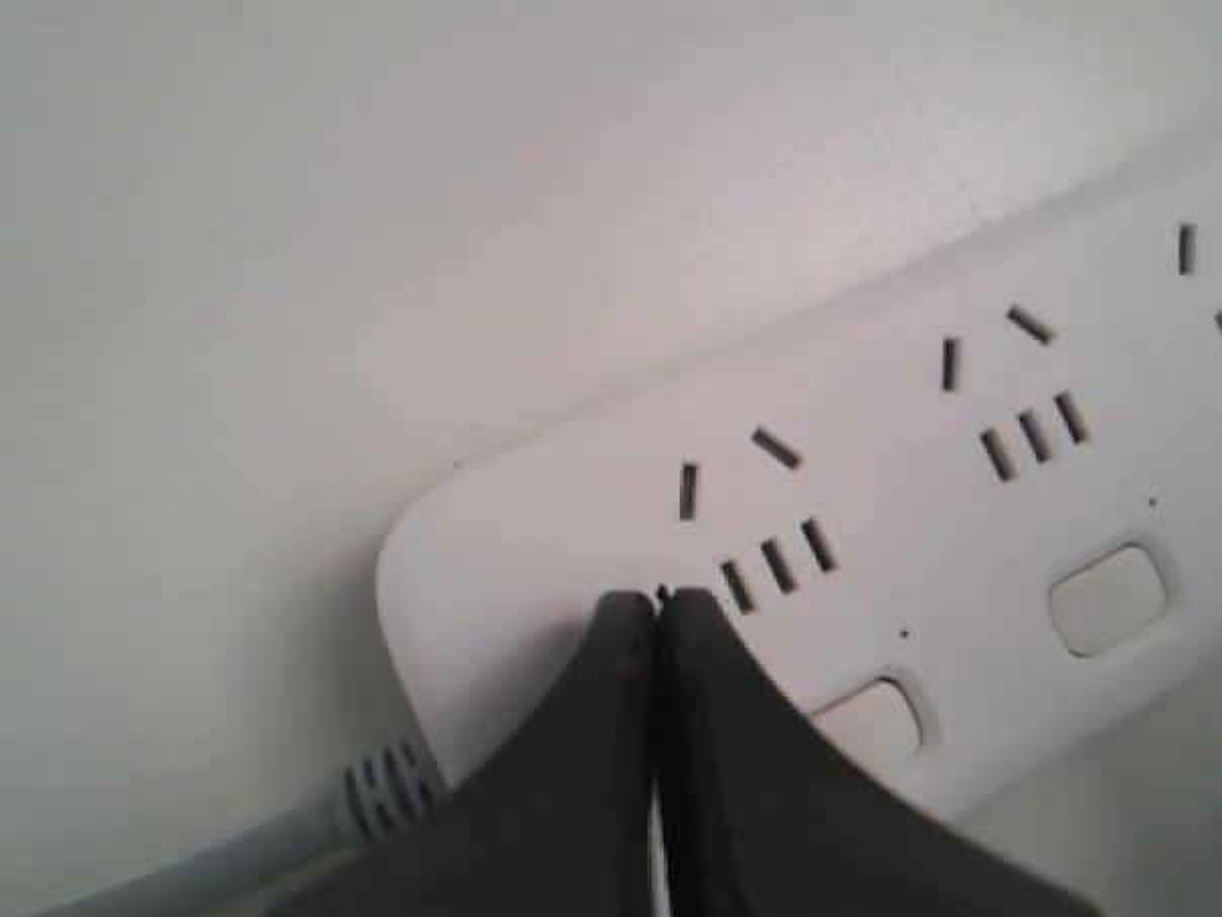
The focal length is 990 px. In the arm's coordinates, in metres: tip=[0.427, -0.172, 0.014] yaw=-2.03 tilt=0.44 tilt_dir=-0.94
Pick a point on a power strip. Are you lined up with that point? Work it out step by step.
Power strip: at (978, 501)
Going straight down, the gripper lands at: (602, 649)
Offset right in the picture ≈ 0.048 m
Offset up in the picture ≈ 0.024 m
Picture right, in the arm's axes = (cos(yaw), sin(yaw)) = (cos(-2.03), sin(-2.03)) = (-0.443, -0.896)
Picture up, in the arm's axes = (-sin(yaw), cos(yaw)) = (0.896, -0.443)
Move = offset right × picture right + offset up × picture up = 0.048 × (-0.443, -0.896) + 0.024 × (0.896, -0.443) = (0.000, -0.054) m
Goal = tip + move = (0.427, -0.172) + (0.000, -0.054) = (0.427, -0.226) m
Length of the move = √(0.000² + (-0.054)²) = 0.054 m
Lined up (within 0.02 m)? 0.054 ≥ 0.02, so no
